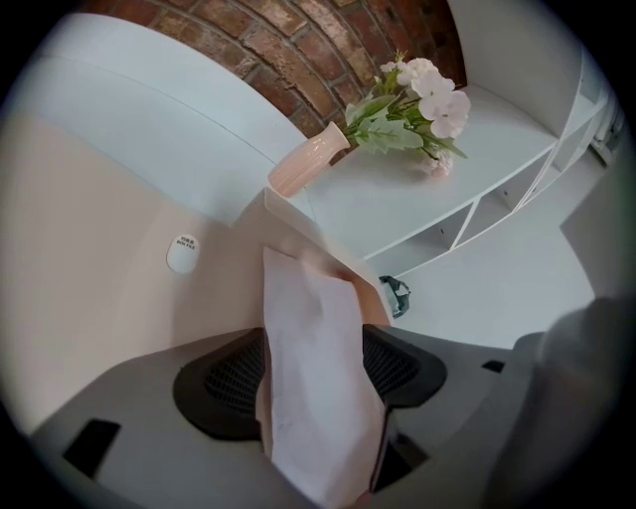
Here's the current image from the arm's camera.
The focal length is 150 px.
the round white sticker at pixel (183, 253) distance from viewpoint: 81 millimetres
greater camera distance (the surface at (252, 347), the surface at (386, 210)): The surface at (386, 210)
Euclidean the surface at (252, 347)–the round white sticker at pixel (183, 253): 76 millimetres
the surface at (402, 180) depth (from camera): 200 millimetres
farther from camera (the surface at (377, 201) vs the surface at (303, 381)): The surface at (377, 201)
